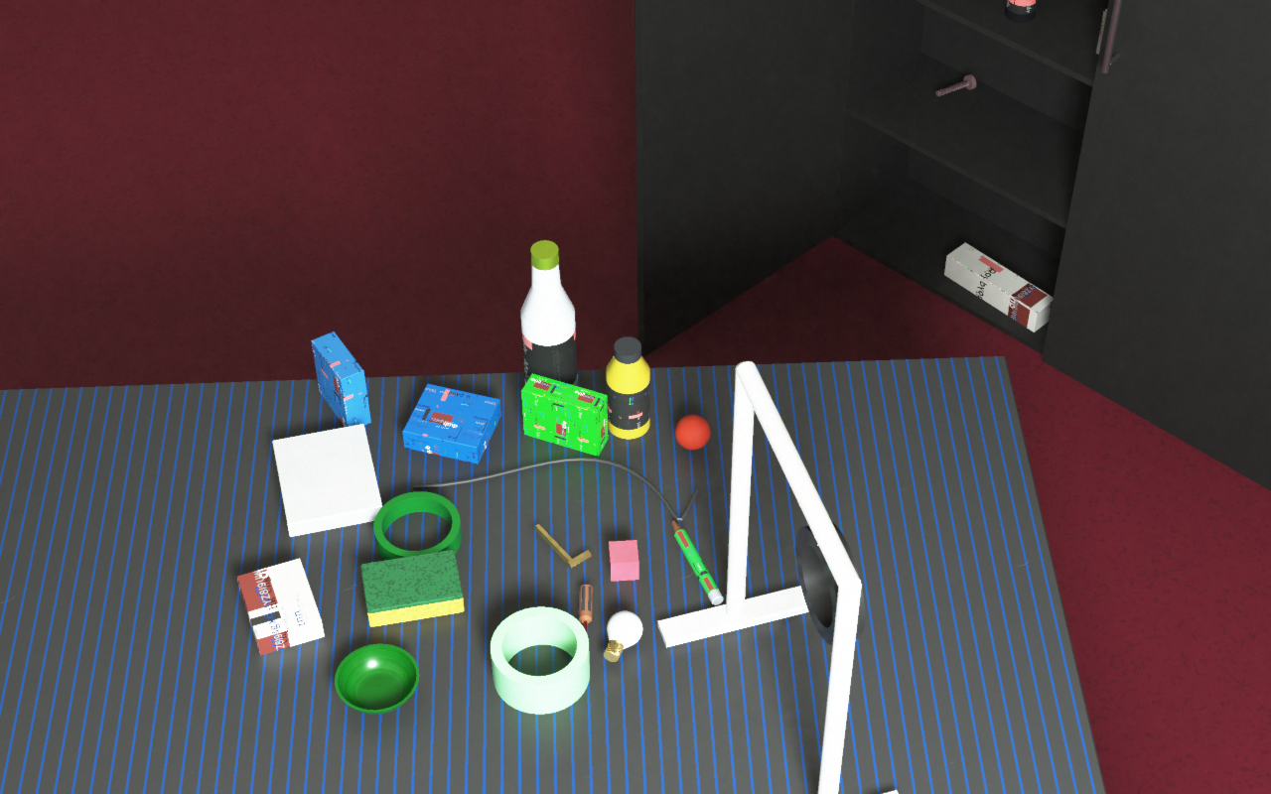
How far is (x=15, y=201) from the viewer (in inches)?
142.97

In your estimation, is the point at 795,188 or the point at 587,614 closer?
the point at 587,614

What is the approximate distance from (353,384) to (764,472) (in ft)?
1.541

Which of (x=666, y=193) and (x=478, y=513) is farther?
(x=666, y=193)

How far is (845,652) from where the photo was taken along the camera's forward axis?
1.806 m

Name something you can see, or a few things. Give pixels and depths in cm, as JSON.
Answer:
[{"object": "bottle", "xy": [548, 321], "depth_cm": 230.1}, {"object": "cube", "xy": [624, 560], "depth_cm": 221.9}]

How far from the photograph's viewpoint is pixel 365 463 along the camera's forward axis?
232.7 cm

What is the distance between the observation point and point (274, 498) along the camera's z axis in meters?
2.322

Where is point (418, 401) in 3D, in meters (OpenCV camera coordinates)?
(-0.247, 0.005, 2.385)

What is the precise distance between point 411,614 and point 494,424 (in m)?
0.284

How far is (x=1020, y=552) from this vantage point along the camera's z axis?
2261 millimetres

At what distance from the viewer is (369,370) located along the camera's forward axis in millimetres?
3341

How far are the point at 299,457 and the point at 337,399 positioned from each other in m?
0.084

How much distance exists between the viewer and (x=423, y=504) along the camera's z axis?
7.540ft

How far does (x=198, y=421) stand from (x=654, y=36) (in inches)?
35.77

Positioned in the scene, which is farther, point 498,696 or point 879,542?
point 879,542

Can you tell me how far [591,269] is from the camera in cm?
350.2

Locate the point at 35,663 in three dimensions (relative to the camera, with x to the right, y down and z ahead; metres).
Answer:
(-0.620, 0.275, 2.167)
